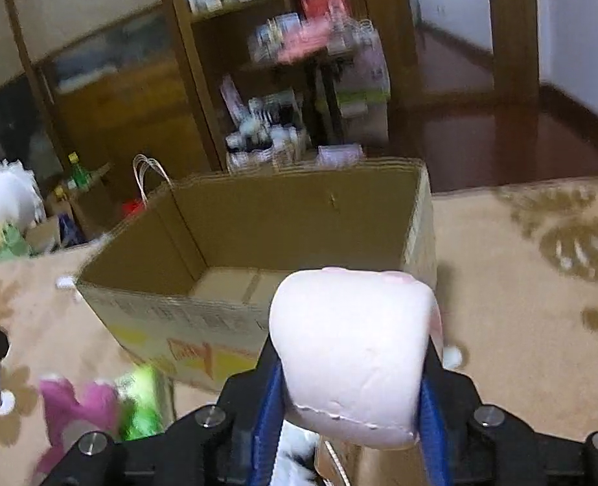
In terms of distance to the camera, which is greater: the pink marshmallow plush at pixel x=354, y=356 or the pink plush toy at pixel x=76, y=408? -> the pink plush toy
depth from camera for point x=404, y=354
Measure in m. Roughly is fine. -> 0.09 meters
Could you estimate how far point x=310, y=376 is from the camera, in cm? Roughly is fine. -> 10 centimeters
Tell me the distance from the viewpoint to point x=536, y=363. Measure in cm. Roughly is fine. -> 23 centimeters
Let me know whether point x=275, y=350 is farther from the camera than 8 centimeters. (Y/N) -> Y
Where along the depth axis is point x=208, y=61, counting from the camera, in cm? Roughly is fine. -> 128 centimeters
